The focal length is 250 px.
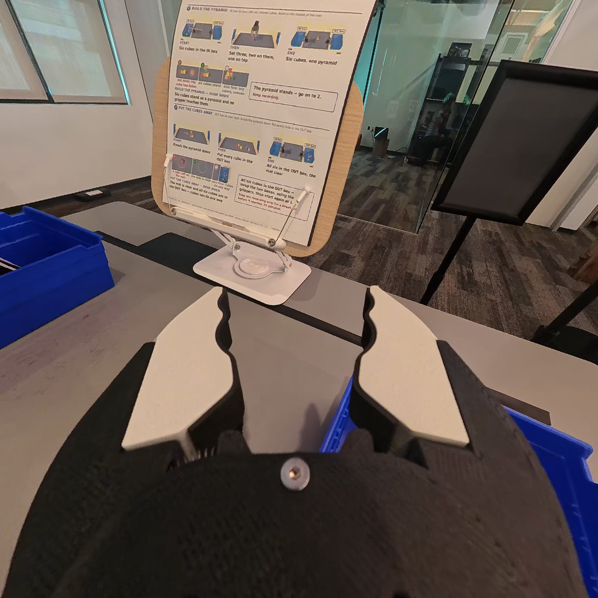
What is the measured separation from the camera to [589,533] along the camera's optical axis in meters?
0.195

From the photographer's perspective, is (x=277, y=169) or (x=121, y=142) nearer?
(x=277, y=169)

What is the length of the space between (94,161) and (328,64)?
3.259 meters

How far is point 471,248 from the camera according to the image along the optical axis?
244.5 cm

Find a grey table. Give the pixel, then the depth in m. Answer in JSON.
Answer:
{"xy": [81, 356], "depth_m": 0.359}

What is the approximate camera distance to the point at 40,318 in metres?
0.384

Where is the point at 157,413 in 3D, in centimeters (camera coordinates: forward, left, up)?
(6.6, 3.7, -3.0)

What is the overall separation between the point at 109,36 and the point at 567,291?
4.598m

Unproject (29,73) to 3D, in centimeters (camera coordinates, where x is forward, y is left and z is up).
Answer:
(199.7, 214.3, 179.8)

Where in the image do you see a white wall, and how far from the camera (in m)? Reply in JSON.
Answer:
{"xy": [64, 152], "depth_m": 2.311}

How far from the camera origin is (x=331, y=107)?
0.321 metres

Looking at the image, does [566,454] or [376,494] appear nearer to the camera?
[376,494]

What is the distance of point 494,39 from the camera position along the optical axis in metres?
4.060

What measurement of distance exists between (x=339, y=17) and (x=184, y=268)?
0.469 m

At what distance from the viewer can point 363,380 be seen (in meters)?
0.075

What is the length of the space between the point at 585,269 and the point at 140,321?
309.8 centimetres

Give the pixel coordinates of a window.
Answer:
[64,48]

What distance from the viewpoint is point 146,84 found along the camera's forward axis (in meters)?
2.706

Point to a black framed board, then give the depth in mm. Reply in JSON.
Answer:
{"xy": [530, 145], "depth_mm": 576}

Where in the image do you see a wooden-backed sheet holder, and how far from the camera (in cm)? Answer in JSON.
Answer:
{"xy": [258, 129], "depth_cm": 35.9}

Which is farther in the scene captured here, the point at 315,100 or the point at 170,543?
the point at 315,100

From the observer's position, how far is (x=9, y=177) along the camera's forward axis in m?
2.055
